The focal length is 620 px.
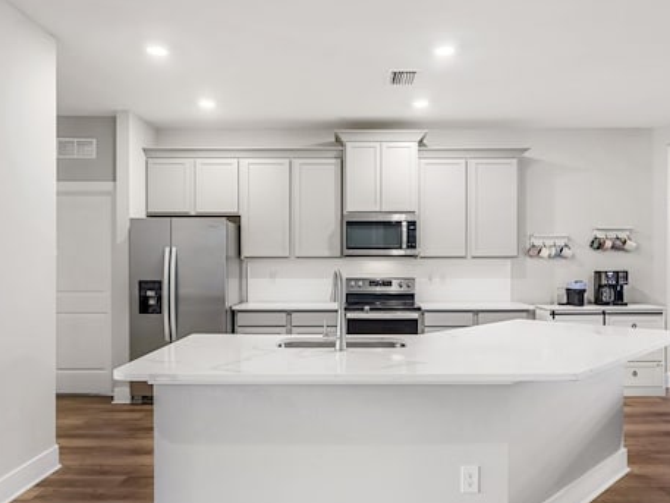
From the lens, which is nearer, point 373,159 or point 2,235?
point 2,235

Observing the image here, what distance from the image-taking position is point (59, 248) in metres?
5.94

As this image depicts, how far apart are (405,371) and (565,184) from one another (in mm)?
4603

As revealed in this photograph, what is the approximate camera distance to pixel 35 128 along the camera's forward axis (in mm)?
3652

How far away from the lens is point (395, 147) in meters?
5.81

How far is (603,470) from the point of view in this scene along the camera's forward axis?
3.36 m

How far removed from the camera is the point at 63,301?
5905mm

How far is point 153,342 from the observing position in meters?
5.49

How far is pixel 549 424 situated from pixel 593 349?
1.32 feet

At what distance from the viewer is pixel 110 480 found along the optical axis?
358 centimetres

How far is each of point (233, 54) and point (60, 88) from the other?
1721mm

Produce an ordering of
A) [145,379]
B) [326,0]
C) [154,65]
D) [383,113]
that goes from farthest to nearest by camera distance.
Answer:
[383,113] → [154,65] → [326,0] → [145,379]

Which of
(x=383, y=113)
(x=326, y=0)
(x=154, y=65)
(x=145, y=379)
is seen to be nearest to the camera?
(x=145, y=379)

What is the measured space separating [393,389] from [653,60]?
309 cm

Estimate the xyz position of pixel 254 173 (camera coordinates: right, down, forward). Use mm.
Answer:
(-770, -743, 6007)

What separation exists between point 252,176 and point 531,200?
2.80 m

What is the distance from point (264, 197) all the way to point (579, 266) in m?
3.25

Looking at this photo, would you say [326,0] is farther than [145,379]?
Yes

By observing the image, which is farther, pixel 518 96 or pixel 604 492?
pixel 518 96

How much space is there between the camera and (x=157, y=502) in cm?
259

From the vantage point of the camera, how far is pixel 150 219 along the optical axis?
558cm

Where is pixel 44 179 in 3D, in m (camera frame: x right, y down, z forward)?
(-1.71, -0.42, 3.74)

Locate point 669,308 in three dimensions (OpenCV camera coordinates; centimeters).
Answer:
(369, 63, 668)
